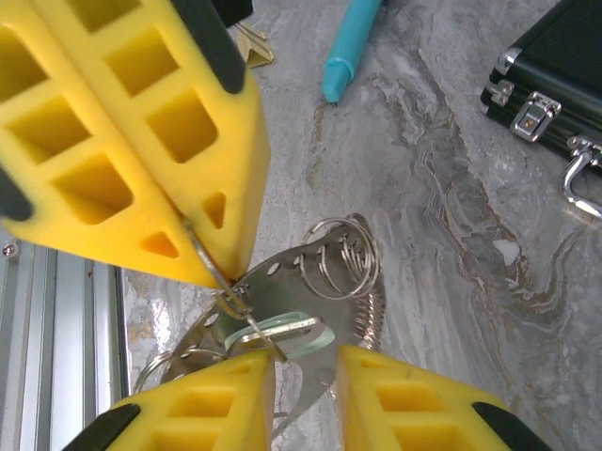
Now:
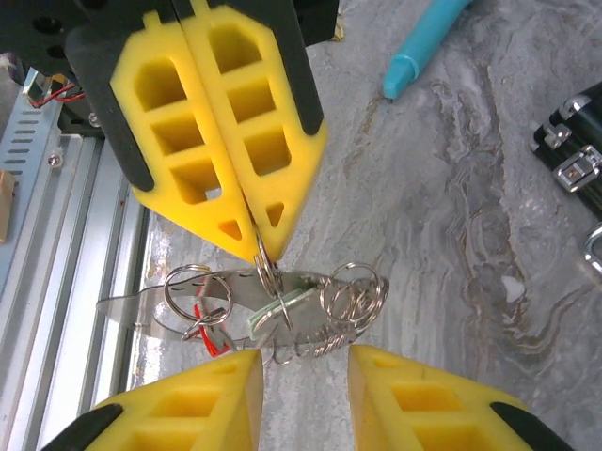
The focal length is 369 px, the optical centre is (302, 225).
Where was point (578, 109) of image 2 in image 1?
[512, 61]
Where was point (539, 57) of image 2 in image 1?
[464, 30]
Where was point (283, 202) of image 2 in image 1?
moved
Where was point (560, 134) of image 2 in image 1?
[504, 90]
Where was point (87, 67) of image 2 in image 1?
moved
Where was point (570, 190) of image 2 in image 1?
[532, 140]
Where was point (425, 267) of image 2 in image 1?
[414, 253]
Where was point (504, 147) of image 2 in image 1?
[457, 118]
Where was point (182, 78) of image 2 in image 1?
moved
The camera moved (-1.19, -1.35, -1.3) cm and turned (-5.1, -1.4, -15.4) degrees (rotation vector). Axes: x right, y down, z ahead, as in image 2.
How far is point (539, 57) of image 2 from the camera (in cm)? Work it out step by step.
In image 1: (464, 30)
Lens distortion: small
With the camera's turn undone = (464, 30) rotated by (5.1, 1.4, 15.4) degrees = (536, 39)
Shift in y = 39 - 57 = -18 px
Pixels from centre = 39 - 225 = -186 px
Depth = (focal length × move down - pixels from centre × move ahead) / shift = (369 × (-1.35) - (-186) × (-1.3)) / (-18) = (-498.15 - 241.8) / (-18) = -739.95 / (-18) = 41.1 cm
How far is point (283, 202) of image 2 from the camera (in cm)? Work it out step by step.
In image 1: it moved, so can't triangulate
Estimated depth ≈ 9.6 cm
